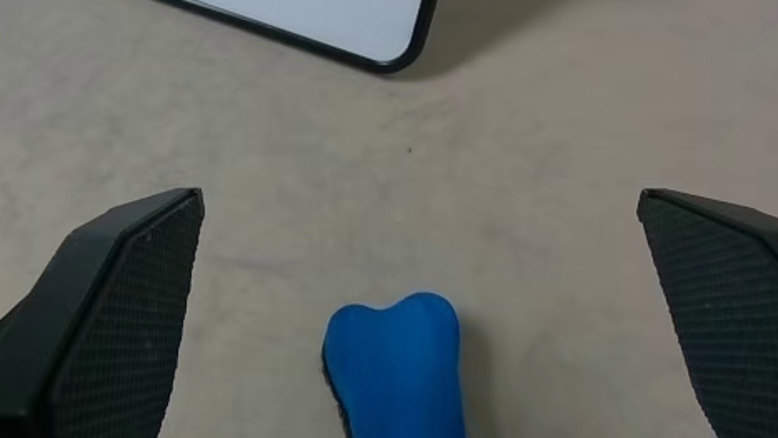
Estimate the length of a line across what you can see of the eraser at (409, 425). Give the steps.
Physical span ≈ 2.8 cm
Opposite edges: (347, 436), (464, 416)
Span in the image = √((464 − 347)² + (436 − 416)²) = 119 px
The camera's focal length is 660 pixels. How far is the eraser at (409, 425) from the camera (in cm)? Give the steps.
Depth = focal length × physical span / span in the image = 660 × 2.8 / 119 = 15.5 cm
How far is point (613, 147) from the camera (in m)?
0.21
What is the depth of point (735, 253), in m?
0.08
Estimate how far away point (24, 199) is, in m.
0.20
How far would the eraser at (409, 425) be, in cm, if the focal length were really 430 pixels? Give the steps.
Depth = focal length × physical span / span in the image = 430 × 2.8 / 119 = 10.1 cm
